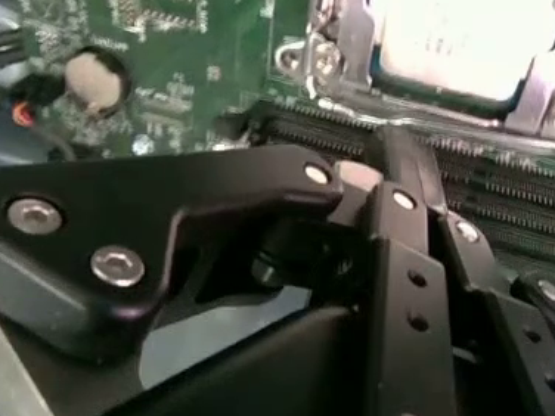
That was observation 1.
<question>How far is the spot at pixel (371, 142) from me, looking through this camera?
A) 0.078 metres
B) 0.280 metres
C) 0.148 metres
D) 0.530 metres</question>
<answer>C</answer>
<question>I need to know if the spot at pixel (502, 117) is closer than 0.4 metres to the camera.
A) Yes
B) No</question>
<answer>A</answer>
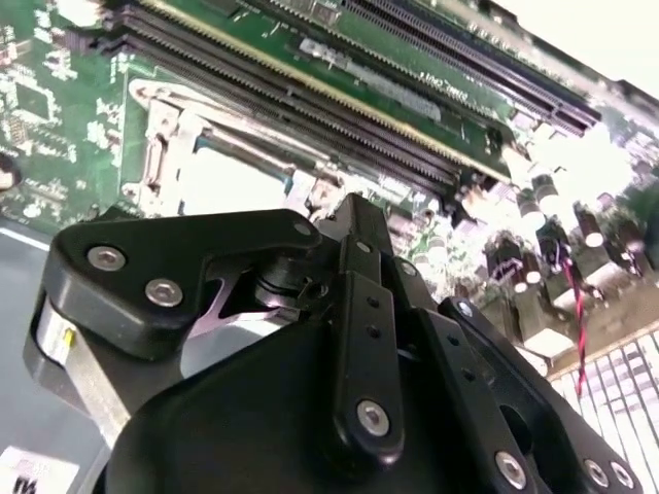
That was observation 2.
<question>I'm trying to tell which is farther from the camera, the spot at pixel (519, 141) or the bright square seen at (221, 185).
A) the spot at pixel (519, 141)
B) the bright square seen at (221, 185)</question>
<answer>B</answer>
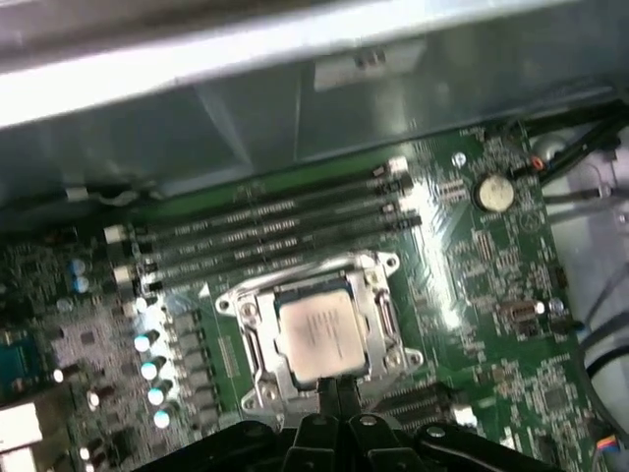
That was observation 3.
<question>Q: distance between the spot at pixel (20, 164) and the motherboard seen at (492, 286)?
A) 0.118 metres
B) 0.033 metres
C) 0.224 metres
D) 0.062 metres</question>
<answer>C</answer>
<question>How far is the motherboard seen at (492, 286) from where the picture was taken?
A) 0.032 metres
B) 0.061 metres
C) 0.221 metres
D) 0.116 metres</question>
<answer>C</answer>
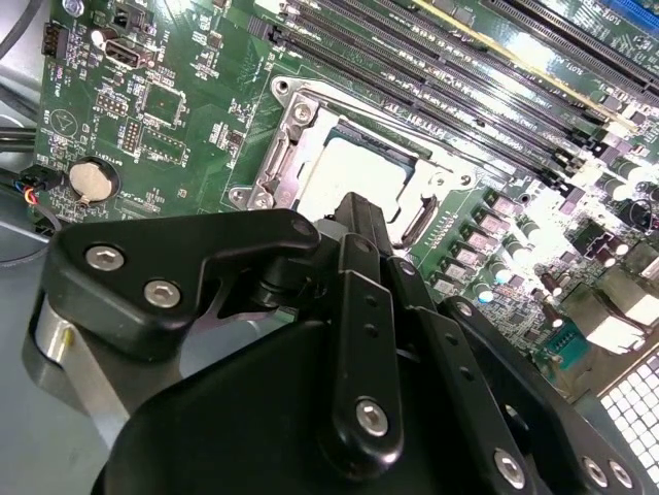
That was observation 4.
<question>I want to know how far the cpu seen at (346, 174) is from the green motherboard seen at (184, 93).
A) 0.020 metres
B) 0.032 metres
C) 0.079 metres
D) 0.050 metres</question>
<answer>C</answer>
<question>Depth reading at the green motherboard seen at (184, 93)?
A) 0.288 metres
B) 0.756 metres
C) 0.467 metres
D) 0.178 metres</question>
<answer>D</answer>
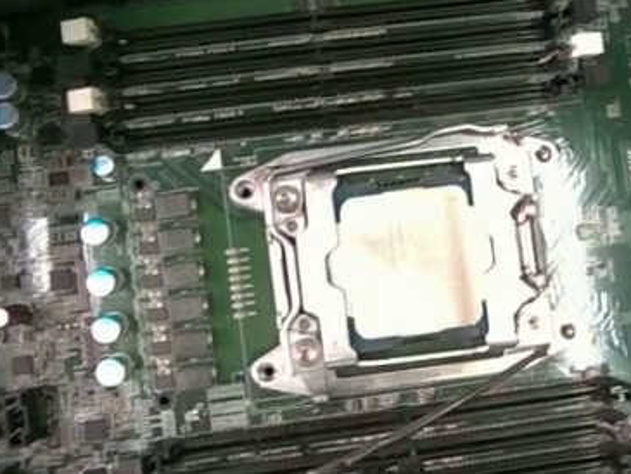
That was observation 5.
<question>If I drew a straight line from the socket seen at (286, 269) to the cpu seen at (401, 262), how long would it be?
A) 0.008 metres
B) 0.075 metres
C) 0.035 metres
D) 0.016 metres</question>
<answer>C</answer>
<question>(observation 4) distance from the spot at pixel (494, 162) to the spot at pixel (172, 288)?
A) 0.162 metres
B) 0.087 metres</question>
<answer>A</answer>
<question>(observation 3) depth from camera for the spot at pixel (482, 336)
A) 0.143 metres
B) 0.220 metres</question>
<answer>B</answer>
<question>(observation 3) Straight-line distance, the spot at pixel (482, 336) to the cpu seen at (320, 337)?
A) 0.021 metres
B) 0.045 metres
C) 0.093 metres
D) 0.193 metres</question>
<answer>C</answer>
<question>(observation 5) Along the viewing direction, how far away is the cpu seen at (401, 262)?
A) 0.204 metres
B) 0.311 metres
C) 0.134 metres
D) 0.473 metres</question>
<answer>A</answer>
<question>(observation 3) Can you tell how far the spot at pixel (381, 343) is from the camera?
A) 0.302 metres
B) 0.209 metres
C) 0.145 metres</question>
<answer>B</answer>
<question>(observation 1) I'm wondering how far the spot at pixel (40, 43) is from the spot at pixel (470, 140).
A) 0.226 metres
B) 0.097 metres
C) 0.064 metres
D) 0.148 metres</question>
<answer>D</answer>
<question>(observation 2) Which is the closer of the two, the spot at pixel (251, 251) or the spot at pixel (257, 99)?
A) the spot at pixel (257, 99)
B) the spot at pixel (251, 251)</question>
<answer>B</answer>
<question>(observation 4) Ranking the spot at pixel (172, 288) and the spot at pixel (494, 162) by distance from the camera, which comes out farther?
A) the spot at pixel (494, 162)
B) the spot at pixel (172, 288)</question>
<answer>A</answer>
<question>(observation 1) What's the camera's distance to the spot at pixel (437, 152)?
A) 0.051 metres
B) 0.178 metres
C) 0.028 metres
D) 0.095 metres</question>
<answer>B</answer>
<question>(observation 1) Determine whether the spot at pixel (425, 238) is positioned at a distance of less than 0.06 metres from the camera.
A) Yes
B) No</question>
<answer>B</answer>
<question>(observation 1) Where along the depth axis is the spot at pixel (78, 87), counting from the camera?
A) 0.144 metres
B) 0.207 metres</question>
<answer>B</answer>
